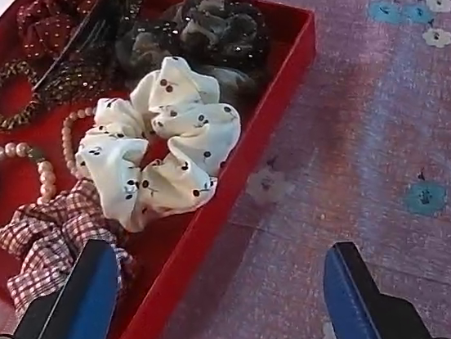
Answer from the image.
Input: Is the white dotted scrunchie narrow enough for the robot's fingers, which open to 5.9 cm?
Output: no
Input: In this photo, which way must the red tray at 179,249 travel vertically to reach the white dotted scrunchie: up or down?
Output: up
